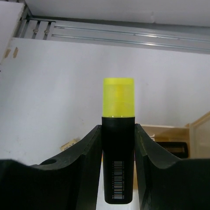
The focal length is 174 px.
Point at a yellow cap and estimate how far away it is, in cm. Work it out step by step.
Position in the image: (118, 98)
Edge pixels: (118, 77), (118, 117)
Size in the image = 117 − 77 = 40 px
Physical size ≈ 3.2 cm
Depth = focal length × physical size ÷ size in the image = 174 × 3.2 ÷ 40 = 13.9 cm
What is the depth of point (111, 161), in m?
0.139
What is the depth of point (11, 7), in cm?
45.5
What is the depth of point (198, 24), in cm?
53.2
